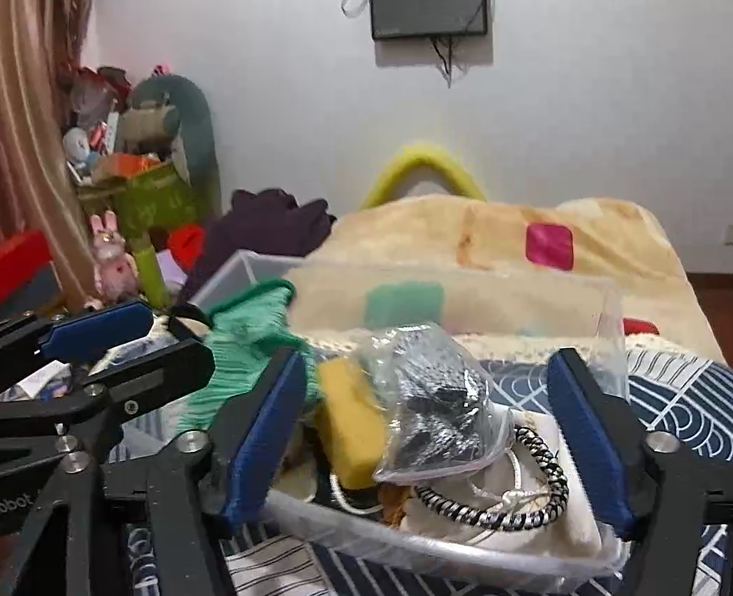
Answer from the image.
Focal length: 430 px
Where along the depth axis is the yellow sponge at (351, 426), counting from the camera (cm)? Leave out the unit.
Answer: 18.2
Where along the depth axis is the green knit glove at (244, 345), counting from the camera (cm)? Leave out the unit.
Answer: 21.7
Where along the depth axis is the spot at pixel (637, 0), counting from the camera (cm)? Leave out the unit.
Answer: 94.9
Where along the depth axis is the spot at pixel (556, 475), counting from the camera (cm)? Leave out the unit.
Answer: 14.0
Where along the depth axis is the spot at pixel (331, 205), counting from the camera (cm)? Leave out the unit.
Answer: 171.5
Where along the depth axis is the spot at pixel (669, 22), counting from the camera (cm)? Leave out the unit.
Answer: 94.6
